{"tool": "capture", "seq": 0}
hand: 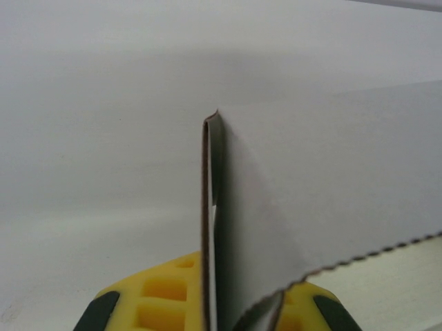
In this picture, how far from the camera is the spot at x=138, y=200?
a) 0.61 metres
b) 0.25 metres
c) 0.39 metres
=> b) 0.25 metres
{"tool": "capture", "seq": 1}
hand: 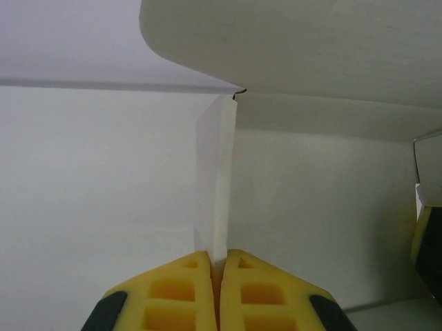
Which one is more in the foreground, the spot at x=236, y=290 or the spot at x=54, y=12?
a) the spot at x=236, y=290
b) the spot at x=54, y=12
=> a) the spot at x=236, y=290
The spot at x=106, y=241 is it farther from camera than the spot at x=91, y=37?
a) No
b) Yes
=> a) No
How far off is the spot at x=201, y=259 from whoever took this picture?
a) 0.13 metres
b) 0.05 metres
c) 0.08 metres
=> c) 0.08 metres
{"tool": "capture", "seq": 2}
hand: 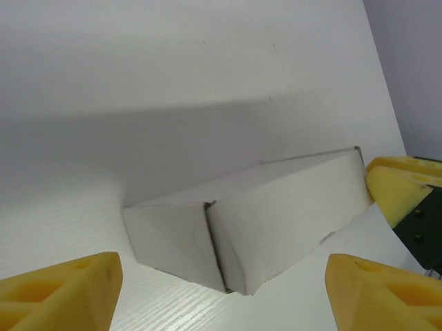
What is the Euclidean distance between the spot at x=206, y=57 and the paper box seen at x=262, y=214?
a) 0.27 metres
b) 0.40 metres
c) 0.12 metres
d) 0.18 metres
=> d) 0.18 metres
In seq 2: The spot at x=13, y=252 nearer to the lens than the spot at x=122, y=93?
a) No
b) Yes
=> b) Yes
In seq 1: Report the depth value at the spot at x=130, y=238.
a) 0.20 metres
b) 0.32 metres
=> b) 0.32 metres
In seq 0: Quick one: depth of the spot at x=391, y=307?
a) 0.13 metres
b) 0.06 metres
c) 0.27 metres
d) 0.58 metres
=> c) 0.27 metres
